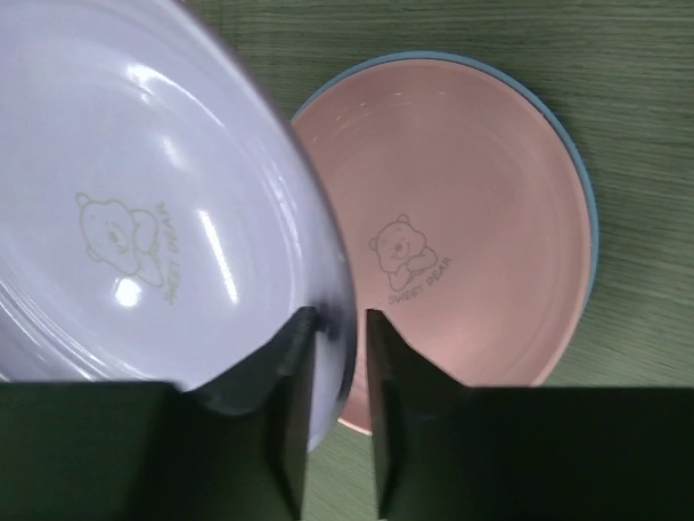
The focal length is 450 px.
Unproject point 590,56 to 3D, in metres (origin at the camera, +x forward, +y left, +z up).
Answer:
(0.204, -0.113, 0.094)

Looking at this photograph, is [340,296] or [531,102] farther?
[531,102]

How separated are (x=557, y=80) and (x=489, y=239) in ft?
0.270

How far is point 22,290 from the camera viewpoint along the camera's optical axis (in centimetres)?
19.1

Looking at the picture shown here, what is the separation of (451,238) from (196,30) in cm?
16.5

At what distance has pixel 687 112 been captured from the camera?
187 millimetres

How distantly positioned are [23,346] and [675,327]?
29.0 cm

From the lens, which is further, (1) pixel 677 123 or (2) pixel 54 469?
(1) pixel 677 123

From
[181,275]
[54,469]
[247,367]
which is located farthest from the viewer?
[181,275]

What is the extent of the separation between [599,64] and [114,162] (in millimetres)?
209

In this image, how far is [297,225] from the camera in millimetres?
127

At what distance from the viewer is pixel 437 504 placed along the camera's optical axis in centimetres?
5.0

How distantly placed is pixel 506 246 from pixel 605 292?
0.166ft

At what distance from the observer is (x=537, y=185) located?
204mm

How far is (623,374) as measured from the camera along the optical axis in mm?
211

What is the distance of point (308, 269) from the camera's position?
13.3 cm

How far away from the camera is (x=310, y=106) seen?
0.248 metres

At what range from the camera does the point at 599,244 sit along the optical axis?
210 millimetres

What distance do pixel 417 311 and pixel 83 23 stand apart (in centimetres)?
19.4

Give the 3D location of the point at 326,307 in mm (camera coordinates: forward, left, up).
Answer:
(133, 6, -14)

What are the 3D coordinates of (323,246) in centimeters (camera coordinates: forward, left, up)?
(12.2, 0.7, 0.4)

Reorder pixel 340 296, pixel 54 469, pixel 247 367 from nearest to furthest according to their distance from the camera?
pixel 54 469 → pixel 247 367 → pixel 340 296

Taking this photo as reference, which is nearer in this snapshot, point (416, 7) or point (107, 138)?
point (107, 138)
